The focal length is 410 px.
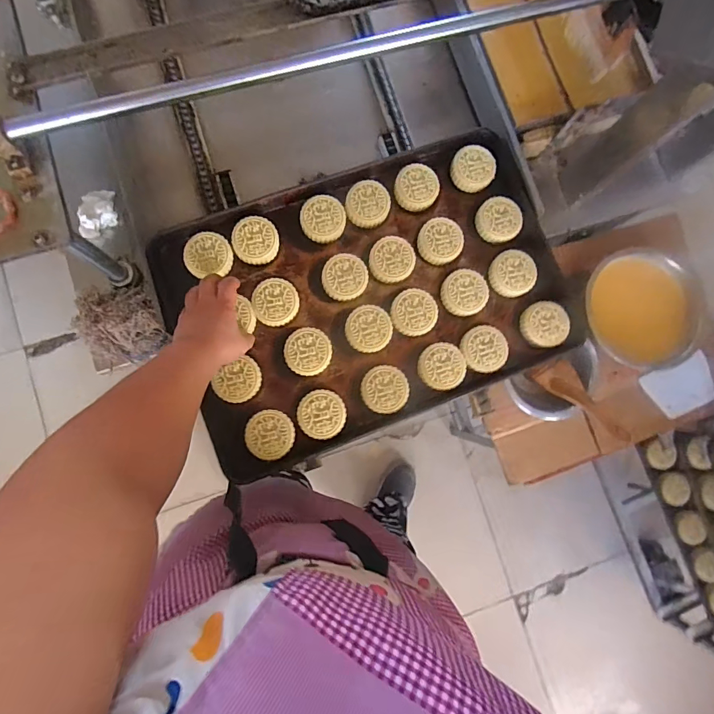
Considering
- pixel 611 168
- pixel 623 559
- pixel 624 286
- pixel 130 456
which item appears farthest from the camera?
pixel 623 559

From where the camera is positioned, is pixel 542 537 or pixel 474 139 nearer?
pixel 474 139

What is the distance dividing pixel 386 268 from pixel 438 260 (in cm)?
8.9

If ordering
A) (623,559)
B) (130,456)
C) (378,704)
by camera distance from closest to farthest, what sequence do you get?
(378,704) → (130,456) → (623,559)

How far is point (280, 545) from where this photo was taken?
1.511 feet

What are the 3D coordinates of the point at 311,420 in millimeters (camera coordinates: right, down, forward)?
(-68, 91, 610)

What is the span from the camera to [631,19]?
0.57 metres

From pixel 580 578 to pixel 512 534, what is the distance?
25.0cm

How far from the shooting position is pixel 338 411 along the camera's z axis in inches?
24.29

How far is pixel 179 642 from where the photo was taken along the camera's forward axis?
0.23 metres

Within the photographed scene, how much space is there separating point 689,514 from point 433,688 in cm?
112.6

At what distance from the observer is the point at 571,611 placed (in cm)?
135.0

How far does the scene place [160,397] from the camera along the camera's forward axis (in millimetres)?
366

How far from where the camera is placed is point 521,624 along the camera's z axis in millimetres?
1348

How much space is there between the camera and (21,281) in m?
1.19

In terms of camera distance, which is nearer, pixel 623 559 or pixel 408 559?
pixel 408 559

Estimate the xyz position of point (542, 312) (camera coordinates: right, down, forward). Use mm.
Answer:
(294, -73, 670)

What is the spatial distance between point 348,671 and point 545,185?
814 mm

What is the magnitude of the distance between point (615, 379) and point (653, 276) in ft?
0.68

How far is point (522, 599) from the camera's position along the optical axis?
1352mm

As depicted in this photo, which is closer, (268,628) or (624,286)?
(268,628)

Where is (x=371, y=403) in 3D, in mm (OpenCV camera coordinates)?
(21, 68, 626)

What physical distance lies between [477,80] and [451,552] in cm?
128.0
